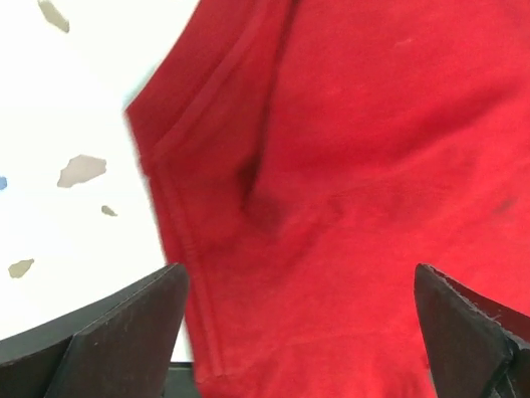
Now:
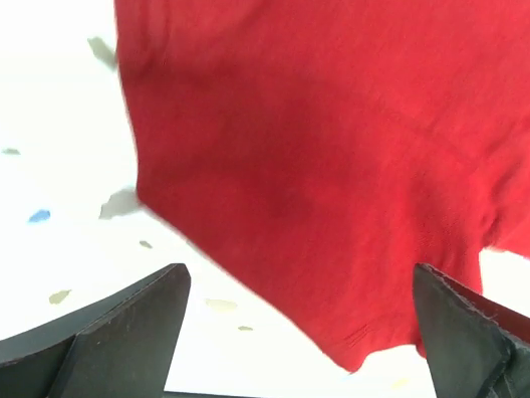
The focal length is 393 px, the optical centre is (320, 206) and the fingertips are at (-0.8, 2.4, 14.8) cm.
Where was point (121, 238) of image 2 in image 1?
[82, 206]
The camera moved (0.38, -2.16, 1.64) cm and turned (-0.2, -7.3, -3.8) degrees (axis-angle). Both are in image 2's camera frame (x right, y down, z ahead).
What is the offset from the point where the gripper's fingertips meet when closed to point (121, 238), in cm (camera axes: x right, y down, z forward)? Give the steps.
Match in image 1: (82, 206)
Lens distortion: small
Corrected for the turn = (82, 206) rotated by (0.2, 7.3, 3.8) degrees = (146, 192)
Shift in y = 192 - 238 = -46 px
Pixels from centre = 192 - 206 = -14 px
Depth = (focal length × move down - pixels from centre × move ahead) / shift = (393 × (-2.16) - (-14) × 1.64) / (-46) = (-848.88 - (-22.96)) / (-46) = -825.92 / (-46) = 18.0 cm
Right of the camera = (x - centre x) × depth / focal length = (121 - 320) × 18.0 / 393 = -9.1 cm
Down from the camera = (y - centre y) × depth / focal length = (238 - 206) × 18.0 / 393 = 1.5 cm
Offset = (right, down, depth) - fingertips = (-9.1, 1.5, 18.0) - (-0.8, 2.4, 14.8) = (-8.3, -0.9, 3.2) cm
Would closing now pinch that exact spot? no
